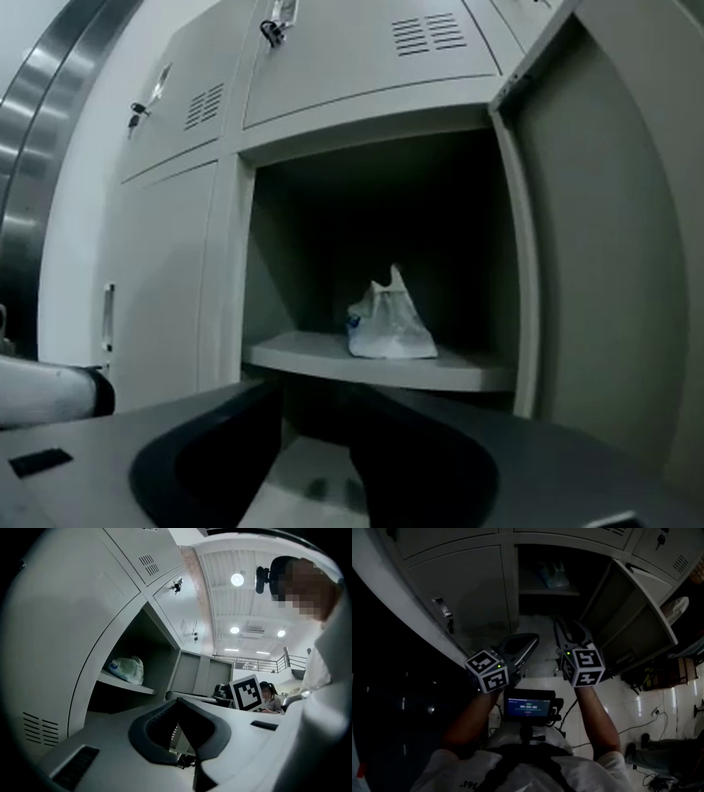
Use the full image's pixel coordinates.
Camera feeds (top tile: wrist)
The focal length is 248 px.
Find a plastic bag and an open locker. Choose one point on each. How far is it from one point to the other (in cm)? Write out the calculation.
Plastic bag: at (389, 320), depth ≈ 24.2 cm
Open locker: at (544, 256), depth ≈ 12.8 cm
Offset in the image plane ≈ 9.7 cm
Depth offset = 24.2 − 12.8 = 11.4 cm
Total distance = √(offset in the image plane² + depth offset²) = √(9.7² + 11.4²) = 15.0 cm
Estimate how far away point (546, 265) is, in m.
0.126
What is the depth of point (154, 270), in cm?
28.3
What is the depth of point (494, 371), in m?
0.175
